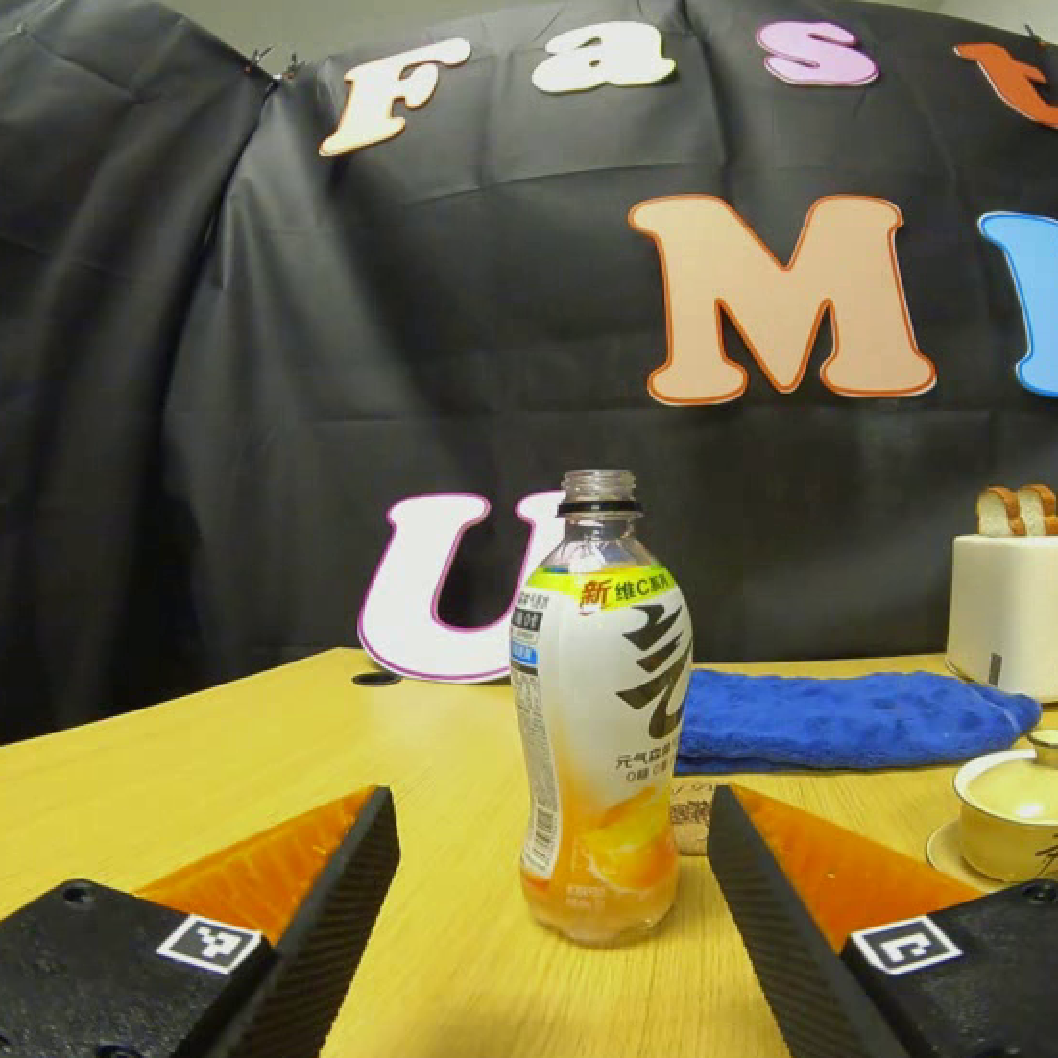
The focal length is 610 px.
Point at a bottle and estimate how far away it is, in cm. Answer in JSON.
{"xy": [598, 621], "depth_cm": 16.6}
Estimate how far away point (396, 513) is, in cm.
77.0
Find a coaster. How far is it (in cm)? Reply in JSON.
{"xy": [947, 857], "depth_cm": 19.6}
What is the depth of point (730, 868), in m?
0.119
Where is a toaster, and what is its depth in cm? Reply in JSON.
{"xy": [1032, 646], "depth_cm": 37.3}
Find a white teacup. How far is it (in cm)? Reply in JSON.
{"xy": [1024, 841], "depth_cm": 15.1}
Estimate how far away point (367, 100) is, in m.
0.791
